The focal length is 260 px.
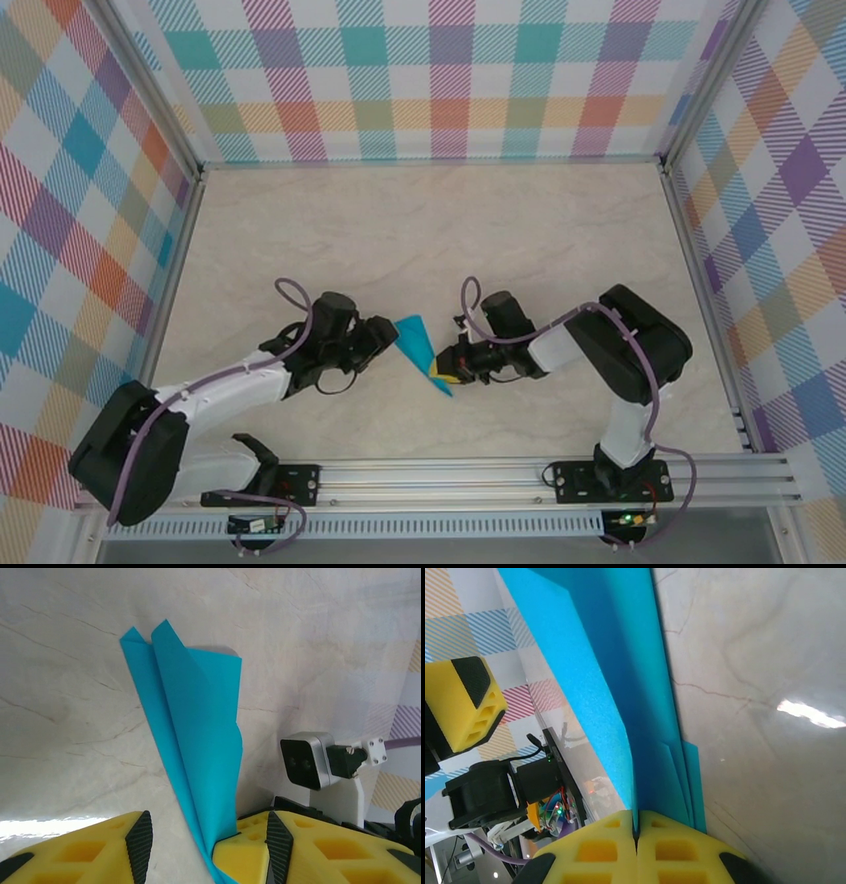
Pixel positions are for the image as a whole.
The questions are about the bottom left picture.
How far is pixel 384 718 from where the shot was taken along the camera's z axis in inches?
20.76

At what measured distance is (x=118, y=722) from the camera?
0.408 ft

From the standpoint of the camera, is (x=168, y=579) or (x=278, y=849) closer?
(x=278, y=849)

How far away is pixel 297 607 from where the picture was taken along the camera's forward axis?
0.708 feet

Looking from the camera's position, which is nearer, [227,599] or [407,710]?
[227,599]

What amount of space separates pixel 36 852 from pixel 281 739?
0.193m

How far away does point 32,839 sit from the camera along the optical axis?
0.107 metres

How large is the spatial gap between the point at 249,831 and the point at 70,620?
17.0 cm

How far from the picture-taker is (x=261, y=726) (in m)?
0.212

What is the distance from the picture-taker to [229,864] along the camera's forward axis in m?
0.172

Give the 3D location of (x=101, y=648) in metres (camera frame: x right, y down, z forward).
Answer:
(-0.046, -0.034, 0.112)

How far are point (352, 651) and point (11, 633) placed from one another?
0.354 meters

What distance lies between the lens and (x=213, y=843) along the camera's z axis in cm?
17.9

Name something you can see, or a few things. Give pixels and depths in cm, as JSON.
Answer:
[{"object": "paper", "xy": [197, 739], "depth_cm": 14.9}]

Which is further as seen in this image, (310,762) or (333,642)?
(333,642)

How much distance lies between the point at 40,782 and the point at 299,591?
22.6 centimetres

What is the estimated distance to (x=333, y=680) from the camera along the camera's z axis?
0.301 m

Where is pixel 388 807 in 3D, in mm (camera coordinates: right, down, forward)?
(435, 192, 610)
